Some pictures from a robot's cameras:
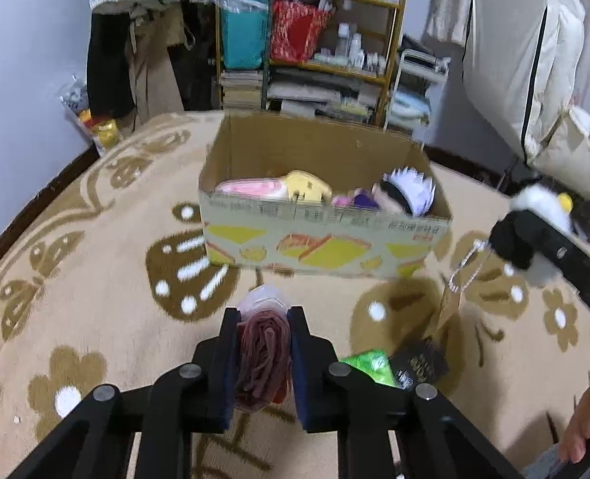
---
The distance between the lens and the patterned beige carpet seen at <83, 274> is 26.6 centimeters.
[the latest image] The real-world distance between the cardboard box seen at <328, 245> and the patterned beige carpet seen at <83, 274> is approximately 28.2 centimeters.
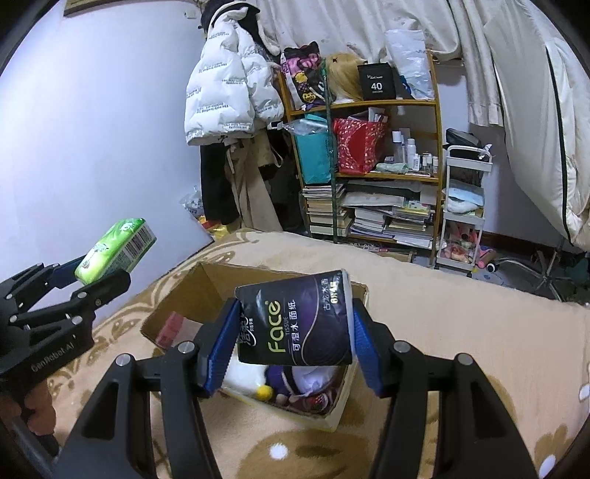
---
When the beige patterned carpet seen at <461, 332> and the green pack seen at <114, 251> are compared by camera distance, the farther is the beige patterned carpet.
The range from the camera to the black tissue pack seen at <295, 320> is 10.5 centimeters.
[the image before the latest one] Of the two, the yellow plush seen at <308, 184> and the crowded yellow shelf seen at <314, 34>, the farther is the crowded yellow shelf.
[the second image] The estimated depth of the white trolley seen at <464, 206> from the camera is 71.6 centimeters.
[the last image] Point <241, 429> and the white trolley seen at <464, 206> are 98.4 centimeters apart.
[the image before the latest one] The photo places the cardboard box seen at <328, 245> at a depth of 27.8 centimeters.
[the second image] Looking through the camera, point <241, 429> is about 20.5 centimeters away.
